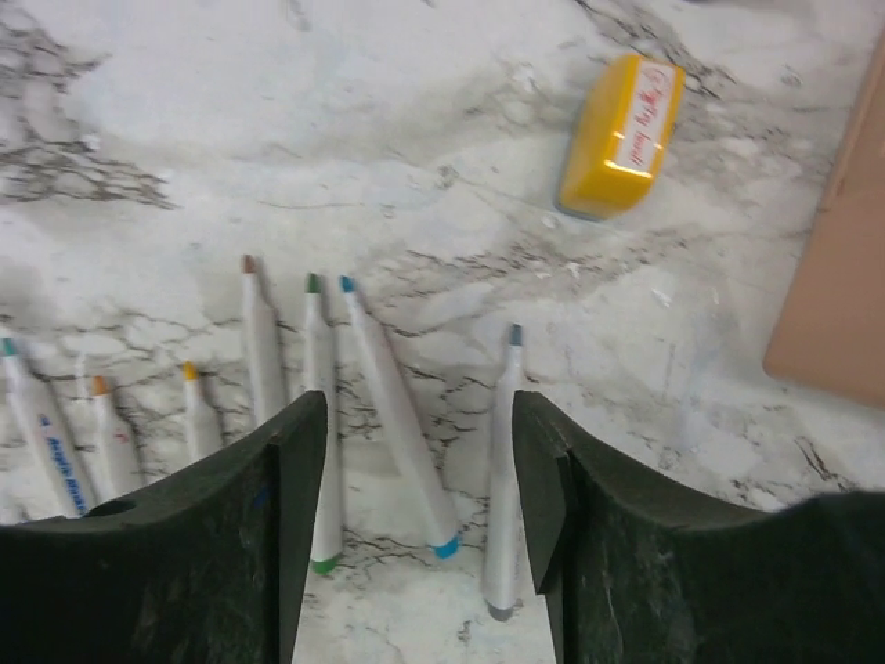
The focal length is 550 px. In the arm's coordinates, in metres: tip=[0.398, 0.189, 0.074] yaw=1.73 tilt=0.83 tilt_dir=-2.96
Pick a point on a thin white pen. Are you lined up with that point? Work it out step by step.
Thin white pen: pixel (404, 436)
Where the gripper would land, going straight down: (427, 375)
Gap right in the image ~ -0.008 m
Gap up in the image ~ -0.021 m
Image right, in the arm's axes = (cos(yaw), sin(yaw)) = (cos(1.73), sin(1.73)) = (-0.159, 0.987)
Image up, in the arm's axes = (-sin(yaw), cos(yaw)) = (-0.987, -0.159)
Move = gap right * image right + gap up * image up = -0.008 * (-0.159, 0.987) + (-0.021) * (-0.987, -0.159) = (0.022, -0.005) m
Target = tip + move = (0.398, 0.189) + (0.022, -0.005) = (0.420, 0.184) m
Distance to move = sqrt(0.022**2 + (-0.005)**2) = 0.023 m
Lined up (within 0.02 m)? 0.023 >= 0.02, so no
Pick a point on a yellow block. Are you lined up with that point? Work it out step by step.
Yellow block: pixel (628, 116)
Where the gripper would land, going straight down: (427, 375)
Gap right in the image ~ 0.057 m
Gap up in the image ~ 0.077 m
Image right, in the arm's axes = (cos(yaw), sin(yaw)) = (cos(1.73), sin(1.73)) = (-0.159, 0.987)
Image up, in the arm's axes = (-sin(yaw), cos(yaw)) = (-0.987, -0.159)
Move = gap right * image right + gap up * image up = 0.057 * (-0.159, 0.987) + 0.077 * (-0.987, -0.159) = (-0.085, 0.044) m
Target = tip + move = (0.398, 0.189) + (-0.085, 0.044) = (0.313, 0.233) m
Distance to move = sqrt((-0.085)**2 + 0.044**2) = 0.096 m
Lined up (within 0.02 m)? 0.096 >= 0.02, so no
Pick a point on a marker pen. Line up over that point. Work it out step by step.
Marker pen: pixel (44, 432)
Where the gripper would land, going straight down: (427, 375)
Gap right in the image ~ -0.145 m
Gap up in the image ~ -0.021 m
Image right, in the arm's axes = (cos(yaw), sin(yaw)) = (cos(1.73), sin(1.73)) = (-0.159, 0.987)
Image up, in the arm's axes = (-sin(yaw), cos(yaw)) = (-0.987, -0.159)
Move = gap right * image right + gap up * image up = -0.145 * (-0.159, 0.987) + (-0.021) * (-0.987, -0.159) = (0.044, -0.140) m
Target = tip + move = (0.398, 0.189) + (0.044, -0.140) = (0.442, 0.049) m
Distance to move = sqrt(0.044**2 + (-0.140)**2) = 0.147 m
Lined up to begin with (within 0.02 m)? 0.147 >= 0.02, so no
